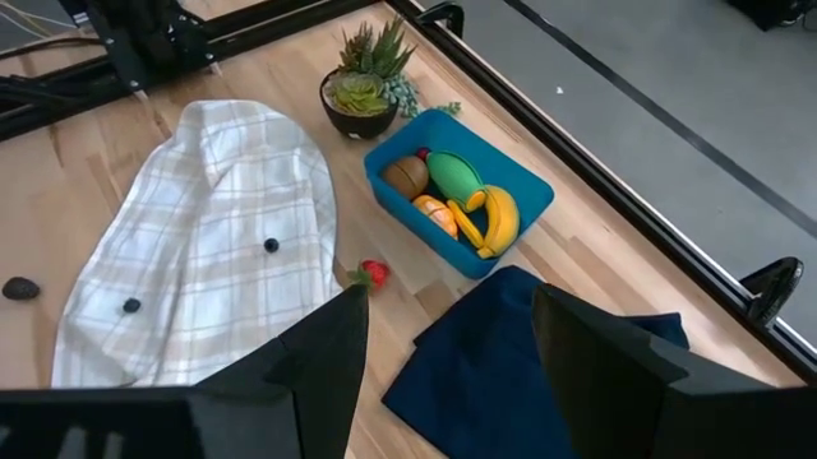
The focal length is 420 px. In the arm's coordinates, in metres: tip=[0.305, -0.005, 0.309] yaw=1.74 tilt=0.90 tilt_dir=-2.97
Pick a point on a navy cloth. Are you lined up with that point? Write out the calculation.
Navy cloth: at (469, 394)
Where the gripper would land, going straight down: (426, 428)
Gap right in the picture: about 0.042 m
Gap up in the picture: about 0.030 m
Picture right, in the arm's axes = (cos(yaw), sin(yaw)) = (cos(1.74), sin(1.74)) = (-0.168, 0.986)
Picture up, in the arm's axes = (-sin(yaw), cos(yaw)) = (-0.986, -0.168)
Move = gap right * picture right + gap up * picture up = 0.042 * (-0.168, 0.986) + 0.030 * (-0.986, -0.168) = (-0.037, 0.036) m
New position = tip + move = (0.305, -0.005) + (-0.037, 0.036) = (0.268, 0.031) m
Length of the move = sqrt((-0.037)^2 + 0.036^2) = 0.052 m
Lined up (within 0.02 m)? 0.052 >= 0.02, so no
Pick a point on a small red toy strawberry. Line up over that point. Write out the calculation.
Small red toy strawberry: at (373, 272)
Where the gripper would land, going straight down: (426, 428)
Gap right in the picture: about -0.054 m
Gap up in the picture: about 0.145 m
Picture right, in the arm's axes = (cos(yaw), sin(yaw)) = (cos(1.74), sin(1.74)) = (-0.168, 0.986)
Picture up, in the arm's axes = (-sin(yaw), cos(yaw)) = (-0.986, -0.168)
Move = gap right * picture right + gap up * picture up = -0.054 * (-0.168, 0.986) + 0.145 * (-0.986, -0.168) = (-0.134, -0.078) m
New position = tip + move = (0.305, -0.005) + (-0.134, -0.078) = (0.171, -0.083) m
Length of the move = sqrt((-0.134)^2 + (-0.078)^2) = 0.155 m
Lined up already (within 0.02 m)? 0.155 >= 0.02, so no
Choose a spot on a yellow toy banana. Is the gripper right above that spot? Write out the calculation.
Yellow toy banana: at (492, 244)
Where the gripper would land, going straight down: (426, 428)
Gap right in the picture: about 0.073 m
Gap up in the picture: about 0.184 m
Picture right, in the arm's axes = (cos(yaw), sin(yaw)) = (cos(1.74), sin(1.74)) = (-0.168, 0.986)
Picture up, in the arm's axes = (-sin(yaw), cos(yaw)) = (-0.986, -0.168)
Move = gap right * picture right + gap up * picture up = 0.073 * (-0.168, 0.986) + 0.184 * (-0.986, -0.168) = (-0.194, 0.041) m
New position = tip + move = (0.305, -0.005) + (-0.194, 0.041) = (0.111, 0.036) m
Length of the move = sqrt((-0.194)^2 + 0.041^2) = 0.198 m
Lined up (within 0.02 m)? 0.198 >= 0.02, so no
